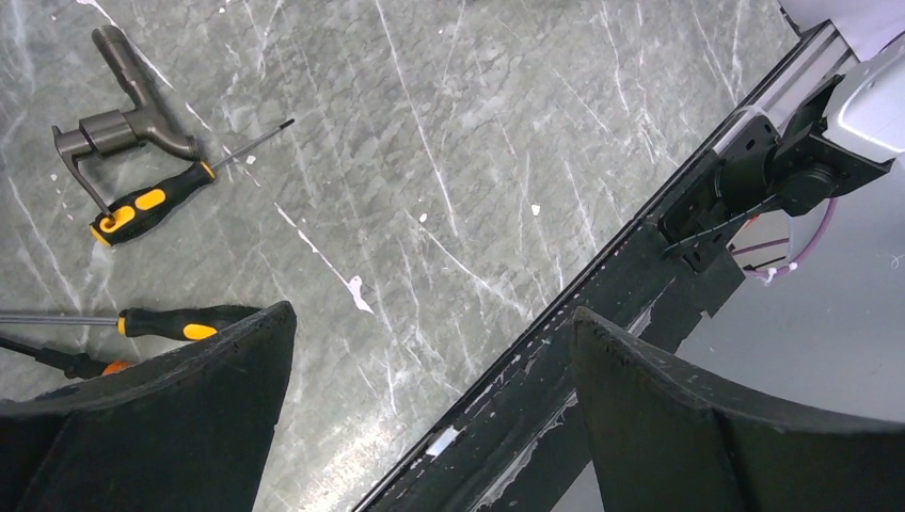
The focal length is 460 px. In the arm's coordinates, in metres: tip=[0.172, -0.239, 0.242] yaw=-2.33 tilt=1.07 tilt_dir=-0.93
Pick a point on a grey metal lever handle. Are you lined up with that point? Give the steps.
Grey metal lever handle: pixel (73, 143)
Where the gripper would land if lowered straight down: (352, 323)
Gap right in the image ≈ -0.189 m
Gap up in the image ≈ 0.111 m
Image right, in the arm's axes = (cos(yaw), sin(yaw)) = (cos(-2.33), sin(-2.33)) = (-0.688, -0.725)
Image up, in the arm's axes = (-sin(yaw), cos(yaw)) = (0.725, -0.688)
Move = gap right × image right + gap up × image up = -0.189 × (-0.688, -0.725) + 0.111 × (0.725, -0.688) = (0.211, 0.061) m
Goal = tip + move = (0.172, -0.239) + (0.211, 0.061) = (0.383, -0.178) m
Distance to move = √(0.211² + 0.061²) = 0.220 m
Lined up (within 0.02 m)? 0.220 ≥ 0.02, so no
